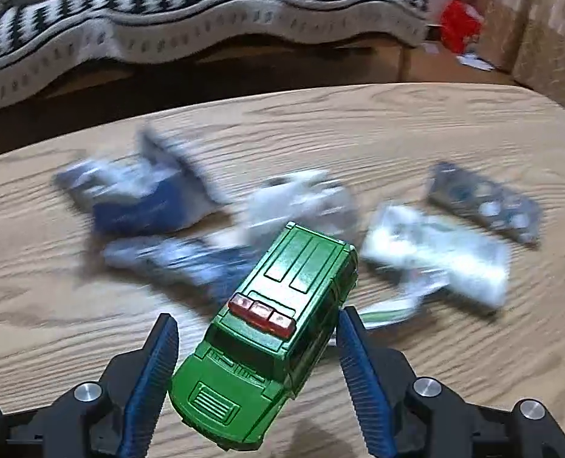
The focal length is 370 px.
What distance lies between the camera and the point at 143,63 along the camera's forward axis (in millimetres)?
781

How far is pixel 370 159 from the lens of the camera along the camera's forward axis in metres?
0.328

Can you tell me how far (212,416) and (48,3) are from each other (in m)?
1.000

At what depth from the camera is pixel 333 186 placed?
0.705 feet

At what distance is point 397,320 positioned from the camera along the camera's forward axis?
198 mm

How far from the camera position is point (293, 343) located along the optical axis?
0.100 meters

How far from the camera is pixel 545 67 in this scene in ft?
5.118

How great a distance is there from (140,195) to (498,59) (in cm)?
234.1

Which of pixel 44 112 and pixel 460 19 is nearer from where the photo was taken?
pixel 44 112

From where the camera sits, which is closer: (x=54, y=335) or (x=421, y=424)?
(x=421, y=424)

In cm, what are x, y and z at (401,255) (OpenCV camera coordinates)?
(7.7, 1.7, 23.5)

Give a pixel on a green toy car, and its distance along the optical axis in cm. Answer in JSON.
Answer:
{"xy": [276, 336], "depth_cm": 10.0}

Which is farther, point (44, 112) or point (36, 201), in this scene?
point (44, 112)

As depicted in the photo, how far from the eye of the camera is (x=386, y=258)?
0.233 metres

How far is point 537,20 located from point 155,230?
227.9 cm

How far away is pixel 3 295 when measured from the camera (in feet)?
0.658

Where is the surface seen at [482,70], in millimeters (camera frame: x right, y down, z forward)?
(1177, -907, 1810)

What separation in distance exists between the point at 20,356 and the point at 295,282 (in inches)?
7.18
